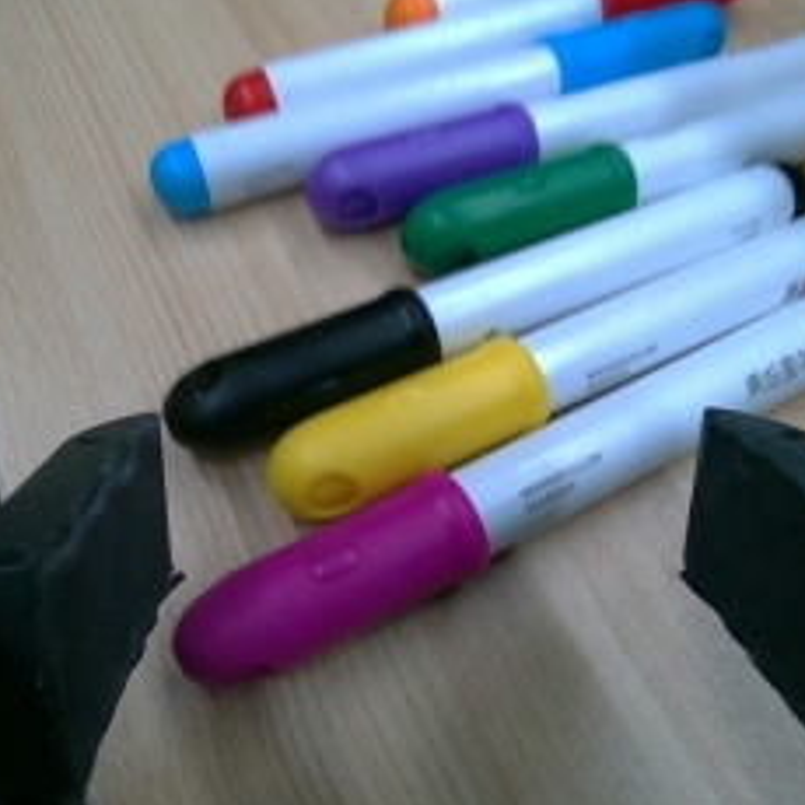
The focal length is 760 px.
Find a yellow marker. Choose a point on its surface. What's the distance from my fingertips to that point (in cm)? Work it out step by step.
Where the fingertips would meet: pixel (422, 447), depth ≈ 11.2 cm
Yellow marker: pixel (575, 355), depth ≈ 12.9 cm
Ahead = object depth - fingertip depth = 12.9 - 11.2 = 1.7 cm
Right of the fingertips ≈ 2.7 cm
Down from the fingertips ≈ -1.5 cm
Total distance = √(ahead² + right² + down²) = √(1.7² + 2.7² + (-1.5)²) = 3.5 cm
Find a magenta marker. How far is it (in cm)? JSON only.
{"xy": [516, 491], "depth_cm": 11.6}
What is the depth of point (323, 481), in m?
0.117
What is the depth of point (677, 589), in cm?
12.5
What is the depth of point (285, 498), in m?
0.118
